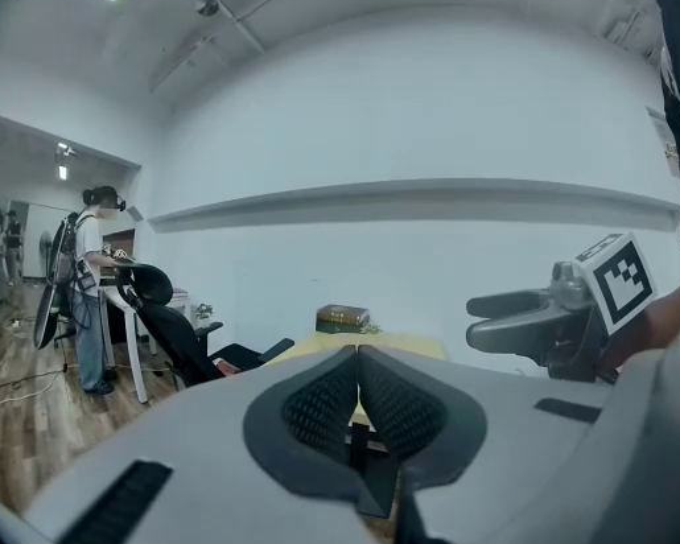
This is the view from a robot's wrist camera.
I'm trying to figure out if the surface at (x=324, y=156) or the surface at (x=258, y=112) is closer to the camera. Which?
A: the surface at (x=258, y=112)
B: the surface at (x=324, y=156)
-> B
between the surface at (x=316, y=287) and the surface at (x=283, y=376) which is further from camera
A: the surface at (x=283, y=376)
B: the surface at (x=316, y=287)
-> B
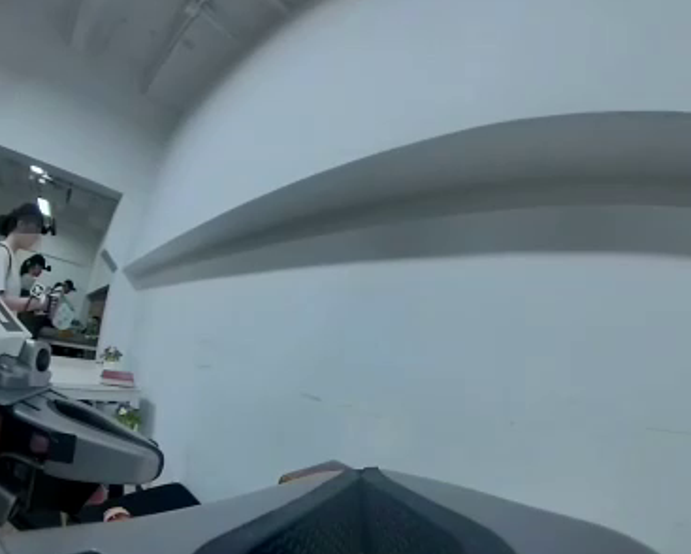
I'm trying to figure out if the surface at (x=142, y=198) or the surface at (x=151, y=424) is closer to the camera. Which?
A: the surface at (x=142, y=198)
B: the surface at (x=151, y=424)
-> B
between the surface at (x=552, y=392) and the surface at (x=486, y=189) which is further from camera
A: the surface at (x=486, y=189)
B: the surface at (x=552, y=392)
-> A
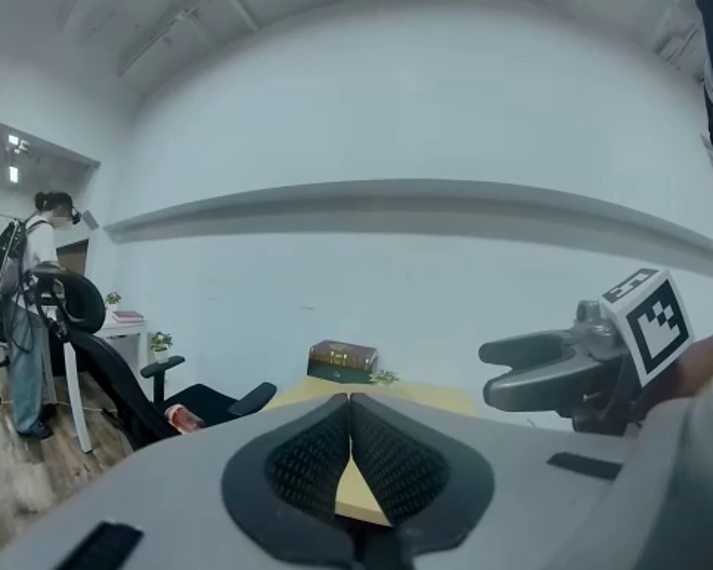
I'm trying to figure out if the surface at (x=384, y=154) or the surface at (x=250, y=232) is closer to the camera. Which?
A: the surface at (x=384, y=154)
B: the surface at (x=250, y=232)
-> A
